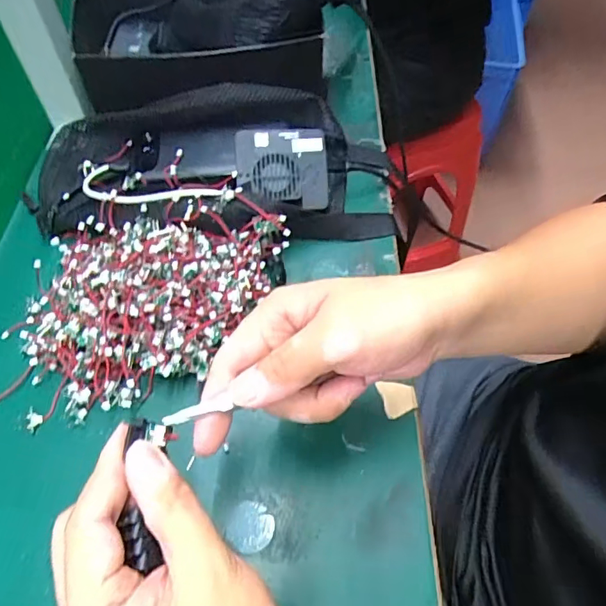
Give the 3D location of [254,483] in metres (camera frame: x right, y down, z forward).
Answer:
(-0.031, 0.117, 0.315)

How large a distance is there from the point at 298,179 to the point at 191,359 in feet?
0.548

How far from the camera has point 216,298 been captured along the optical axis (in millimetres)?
346

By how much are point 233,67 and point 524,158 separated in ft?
4.574

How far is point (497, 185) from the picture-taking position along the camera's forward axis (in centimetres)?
159.2

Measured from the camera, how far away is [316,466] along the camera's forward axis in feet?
1.066

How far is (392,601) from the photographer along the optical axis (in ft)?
0.944

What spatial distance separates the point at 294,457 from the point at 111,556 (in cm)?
14.7

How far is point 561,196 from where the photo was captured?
177.3cm

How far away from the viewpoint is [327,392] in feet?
0.824

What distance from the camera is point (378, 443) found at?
33.4 centimetres

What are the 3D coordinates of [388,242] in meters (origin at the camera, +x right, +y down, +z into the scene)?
(0.075, -0.053, 0.427)

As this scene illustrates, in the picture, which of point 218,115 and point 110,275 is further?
point 218,115

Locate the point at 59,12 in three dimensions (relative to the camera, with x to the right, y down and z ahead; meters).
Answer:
(-0.218, -0.260, 0.435)

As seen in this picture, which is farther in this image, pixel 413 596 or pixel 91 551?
pixel 413 596

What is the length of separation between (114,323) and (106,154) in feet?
0.664

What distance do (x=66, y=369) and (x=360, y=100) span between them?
15.92 inches

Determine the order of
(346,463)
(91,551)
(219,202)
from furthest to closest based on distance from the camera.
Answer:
(219,202)
(346,463)
(91,551)

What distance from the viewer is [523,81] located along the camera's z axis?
1403 millimetres

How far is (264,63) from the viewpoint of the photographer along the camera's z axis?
0.452 metres

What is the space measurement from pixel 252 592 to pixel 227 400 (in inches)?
3.41

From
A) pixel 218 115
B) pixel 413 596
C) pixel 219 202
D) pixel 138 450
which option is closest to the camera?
pixel 138 450

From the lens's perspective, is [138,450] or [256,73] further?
[256,73]
